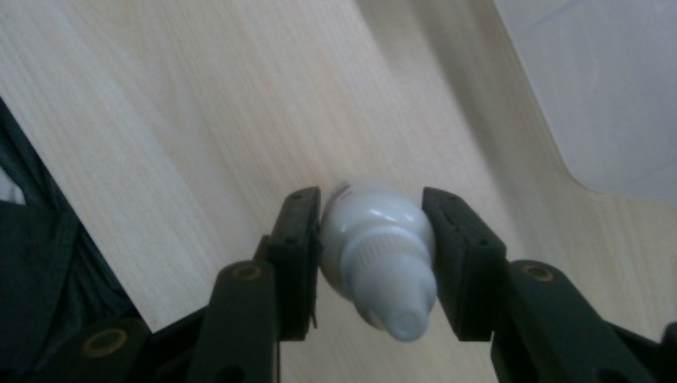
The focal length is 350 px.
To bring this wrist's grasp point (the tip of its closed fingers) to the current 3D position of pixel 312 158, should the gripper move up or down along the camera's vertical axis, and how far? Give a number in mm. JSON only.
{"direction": "up", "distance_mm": 22}

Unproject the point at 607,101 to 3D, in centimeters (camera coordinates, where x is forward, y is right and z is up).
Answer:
(16.8, 13.2, 4.4)

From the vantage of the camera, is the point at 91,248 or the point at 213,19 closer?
the point at 213,19

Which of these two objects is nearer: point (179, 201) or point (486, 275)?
point (486, 275)

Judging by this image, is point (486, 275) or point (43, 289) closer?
point (486, 275)

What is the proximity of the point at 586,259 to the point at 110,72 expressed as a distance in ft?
0.81

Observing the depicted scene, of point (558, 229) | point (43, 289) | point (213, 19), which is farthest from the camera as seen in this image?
point (43, 289)

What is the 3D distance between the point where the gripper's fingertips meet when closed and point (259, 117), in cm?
7.7

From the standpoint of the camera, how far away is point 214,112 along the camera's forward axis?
0.16 metres

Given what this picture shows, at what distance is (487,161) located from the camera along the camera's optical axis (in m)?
0.17

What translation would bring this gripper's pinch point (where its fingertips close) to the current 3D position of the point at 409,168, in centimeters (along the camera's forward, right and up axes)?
(5.5, 2.6, 1.8)

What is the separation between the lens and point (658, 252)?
0.18 metres

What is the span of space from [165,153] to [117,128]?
24mm

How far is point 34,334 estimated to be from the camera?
25.1 centimetres

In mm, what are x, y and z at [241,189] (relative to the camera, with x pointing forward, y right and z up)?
(164, -45, 1)

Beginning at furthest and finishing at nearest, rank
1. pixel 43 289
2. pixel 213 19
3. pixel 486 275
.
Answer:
pixel 43 289
pixel 213 19
pixel 486 275

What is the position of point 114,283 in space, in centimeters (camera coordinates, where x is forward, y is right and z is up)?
(27.8, -18.1, -7.4)

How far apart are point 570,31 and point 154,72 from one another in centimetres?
19.3

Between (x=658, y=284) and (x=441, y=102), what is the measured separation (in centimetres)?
15.4

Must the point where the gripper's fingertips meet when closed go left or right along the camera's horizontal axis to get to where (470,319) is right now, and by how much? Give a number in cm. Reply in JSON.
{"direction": "right", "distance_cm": 2.0}

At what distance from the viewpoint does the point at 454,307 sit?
7.8 cm

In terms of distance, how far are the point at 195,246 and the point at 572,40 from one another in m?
0.20

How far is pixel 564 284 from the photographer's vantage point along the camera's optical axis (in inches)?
2.54

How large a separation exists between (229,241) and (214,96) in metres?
0.07

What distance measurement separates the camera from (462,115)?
0.541ft

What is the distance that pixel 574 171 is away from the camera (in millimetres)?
172

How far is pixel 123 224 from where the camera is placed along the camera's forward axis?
0.16 m
